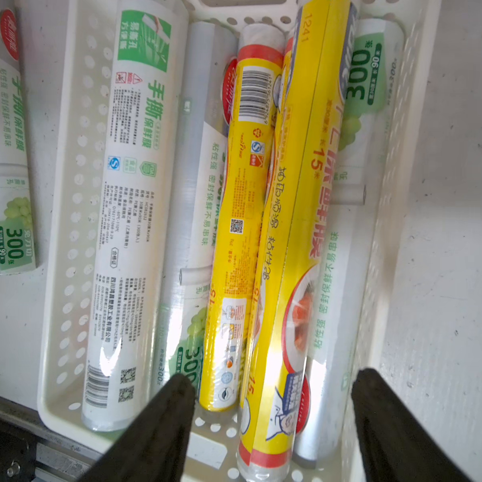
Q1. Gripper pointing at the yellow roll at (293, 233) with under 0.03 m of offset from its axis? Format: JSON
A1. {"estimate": true}

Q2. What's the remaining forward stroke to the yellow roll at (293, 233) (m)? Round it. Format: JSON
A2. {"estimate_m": 0.09}

